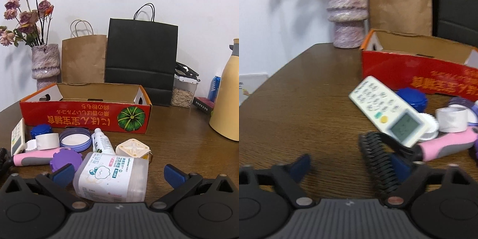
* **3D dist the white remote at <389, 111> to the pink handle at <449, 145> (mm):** 87
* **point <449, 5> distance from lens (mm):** 305
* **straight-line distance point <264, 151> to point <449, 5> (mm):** 563
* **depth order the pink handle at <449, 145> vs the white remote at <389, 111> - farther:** white remote
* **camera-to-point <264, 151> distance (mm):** 175
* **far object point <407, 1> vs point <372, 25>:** point <372, 25>
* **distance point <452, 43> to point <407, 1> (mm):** 191
